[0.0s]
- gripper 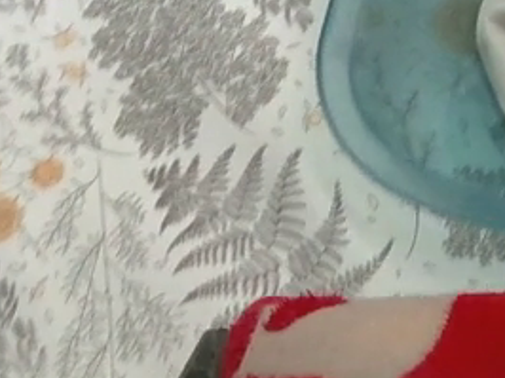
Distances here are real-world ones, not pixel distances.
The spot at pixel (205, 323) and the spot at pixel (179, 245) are 47 millimeters apart.
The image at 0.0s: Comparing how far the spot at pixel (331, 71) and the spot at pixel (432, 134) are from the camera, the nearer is the spot at pixel (331, 71).
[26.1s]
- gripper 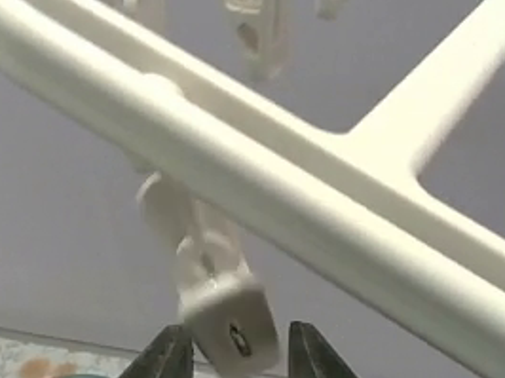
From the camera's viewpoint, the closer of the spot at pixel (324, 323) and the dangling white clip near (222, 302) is the dangling white clip near (222, 302).
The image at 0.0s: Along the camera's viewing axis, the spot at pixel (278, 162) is 399 millimeters out.
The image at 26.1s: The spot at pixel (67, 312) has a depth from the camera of 896 millimeters.
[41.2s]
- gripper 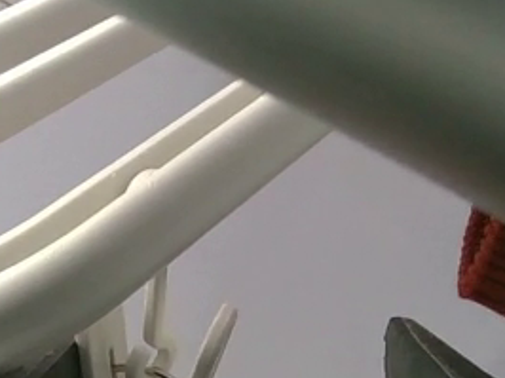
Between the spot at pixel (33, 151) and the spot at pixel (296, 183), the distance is 224 millimeters.
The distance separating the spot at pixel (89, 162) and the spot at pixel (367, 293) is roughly 273 millimeters.
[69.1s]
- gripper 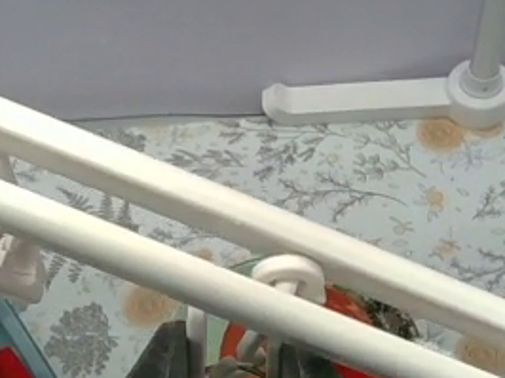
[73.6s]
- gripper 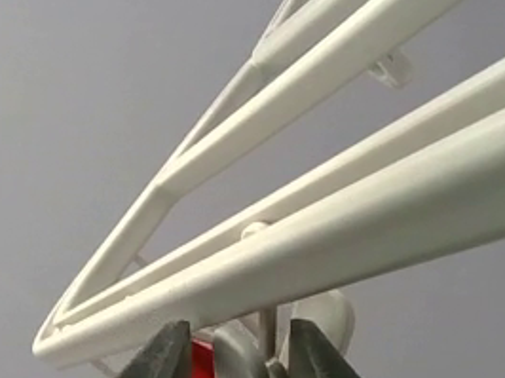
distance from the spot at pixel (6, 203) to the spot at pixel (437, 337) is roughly 394 millimeters
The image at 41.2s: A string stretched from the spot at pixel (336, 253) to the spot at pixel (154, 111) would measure 202 millimeters.
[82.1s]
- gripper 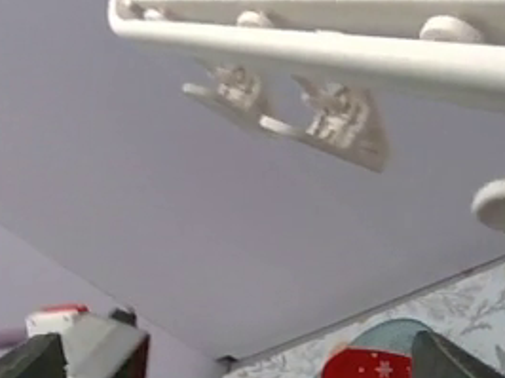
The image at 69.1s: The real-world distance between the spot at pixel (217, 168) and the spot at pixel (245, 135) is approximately 41 millimeters.
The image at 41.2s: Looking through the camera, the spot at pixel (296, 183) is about 637 millimeters away.
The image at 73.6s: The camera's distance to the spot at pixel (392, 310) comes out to 591 millimeters.
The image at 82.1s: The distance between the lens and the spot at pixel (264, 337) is 997 millimeters.
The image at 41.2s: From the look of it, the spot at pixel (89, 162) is 633 millimeters from the camera.
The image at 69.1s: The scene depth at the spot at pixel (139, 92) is 693 millimeters.
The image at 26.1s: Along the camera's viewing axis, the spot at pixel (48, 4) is 127 millimeters out.
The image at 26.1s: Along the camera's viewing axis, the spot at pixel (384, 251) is 108 millimeters out.
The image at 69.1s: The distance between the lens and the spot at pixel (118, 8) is 613 millimeters.
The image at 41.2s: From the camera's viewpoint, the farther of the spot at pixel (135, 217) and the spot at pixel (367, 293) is the spot at pixel (367, 293).
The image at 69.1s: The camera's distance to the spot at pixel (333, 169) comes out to 648 millimeters.
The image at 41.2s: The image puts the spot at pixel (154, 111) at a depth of 616 millimeters.
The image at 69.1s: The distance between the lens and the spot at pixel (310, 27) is 626 millimeters.
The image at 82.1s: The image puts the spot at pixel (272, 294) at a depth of 922 millimeters.
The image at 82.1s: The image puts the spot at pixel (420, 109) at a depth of 663 millimeters.
